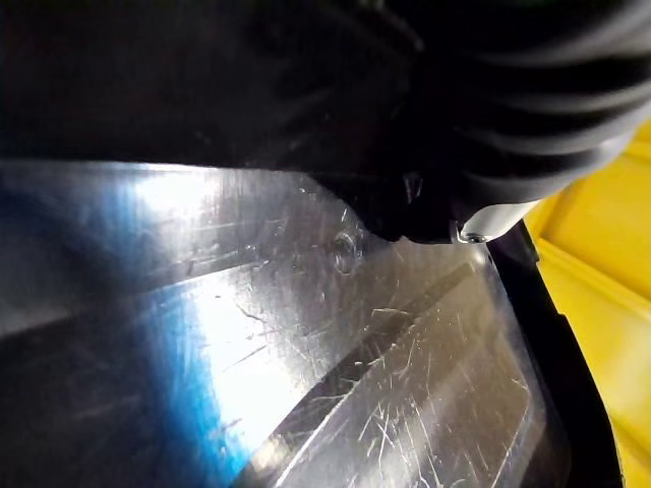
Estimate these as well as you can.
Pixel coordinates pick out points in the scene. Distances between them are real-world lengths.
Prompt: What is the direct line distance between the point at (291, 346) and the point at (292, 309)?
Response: 1.0 cm

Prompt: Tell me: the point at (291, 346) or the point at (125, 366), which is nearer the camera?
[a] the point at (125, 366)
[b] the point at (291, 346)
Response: [a]

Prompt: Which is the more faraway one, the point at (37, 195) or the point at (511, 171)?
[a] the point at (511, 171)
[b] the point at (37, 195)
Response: [a]

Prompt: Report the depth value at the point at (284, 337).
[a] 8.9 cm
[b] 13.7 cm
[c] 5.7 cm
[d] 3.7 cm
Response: [a]

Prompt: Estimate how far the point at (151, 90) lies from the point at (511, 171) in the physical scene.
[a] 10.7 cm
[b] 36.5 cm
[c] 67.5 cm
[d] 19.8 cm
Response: [a]

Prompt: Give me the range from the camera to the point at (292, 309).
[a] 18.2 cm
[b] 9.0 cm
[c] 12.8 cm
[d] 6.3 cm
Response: [b]

